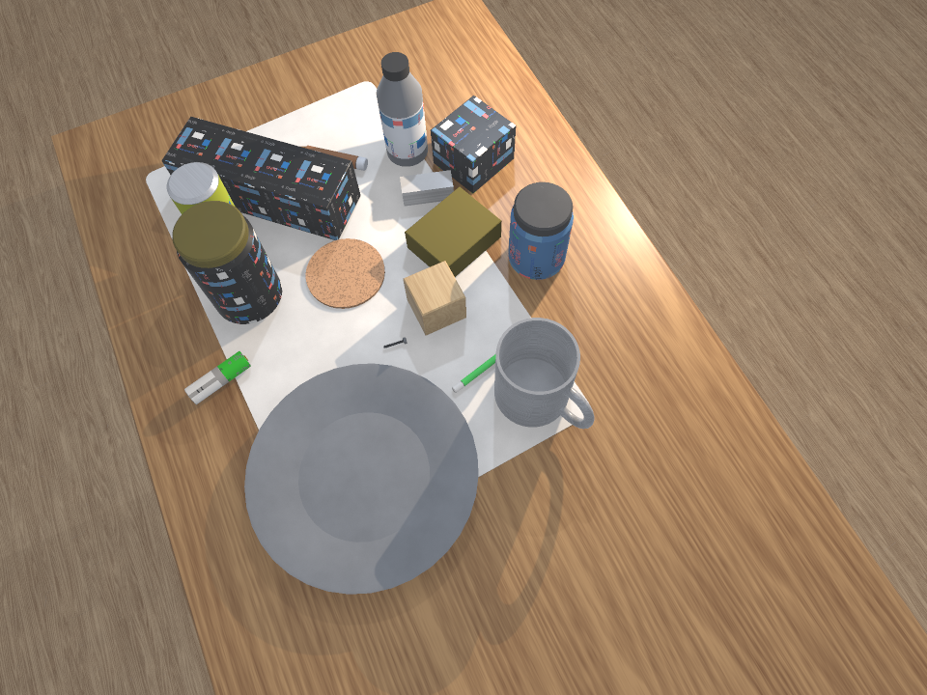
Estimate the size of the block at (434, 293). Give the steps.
Actual size ≈ 6.6 cm
Edges: (424, 270), (448, 325)
Size in pixels = √((448 - 424)² + (325 - 270)²) = 60 px
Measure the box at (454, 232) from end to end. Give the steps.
Actual size ≈ 9.5 cm
Edges: (423, 260), (484, 207)
Size in pixels = √((484 - 423)² + (260 - 207)²) = 81 px
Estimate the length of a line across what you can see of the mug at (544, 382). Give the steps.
Actual size ≈ 11.0 cm
Edges: (544, 319), (544, 424)
Size in pixels = 424 - 319 = 105 px
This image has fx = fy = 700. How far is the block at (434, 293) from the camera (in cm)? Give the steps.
Depth = focal length × actual size / size in pixels = 700 × 6.6 / 60 = 77.0 cm
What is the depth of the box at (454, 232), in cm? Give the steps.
Depth = focal length × actual size / size in pixels = 700 × 9.5 / 81 = 82.1 cm
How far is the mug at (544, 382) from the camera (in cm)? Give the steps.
Depth = focal length × actual size / size in pixels = 700 × 11.0 / 105 = 73.3 cm
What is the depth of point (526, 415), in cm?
70.9
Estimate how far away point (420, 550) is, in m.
0.676
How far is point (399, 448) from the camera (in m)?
0.730
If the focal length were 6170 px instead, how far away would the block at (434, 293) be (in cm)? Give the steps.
Depth = focal length × actual size / size in pixels = 6170 × 6.6 / 60 = 678.7 cm
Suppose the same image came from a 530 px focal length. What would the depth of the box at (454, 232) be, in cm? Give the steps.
Depth = focal length × actual size / size in pixels = 530 × 9.5 / 81 = 62.2 cm
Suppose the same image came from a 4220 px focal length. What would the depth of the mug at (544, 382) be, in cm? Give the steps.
Depth = focal length × actual size / size in pixels = 4220 × 11.0 / 105 = 442.1 cm
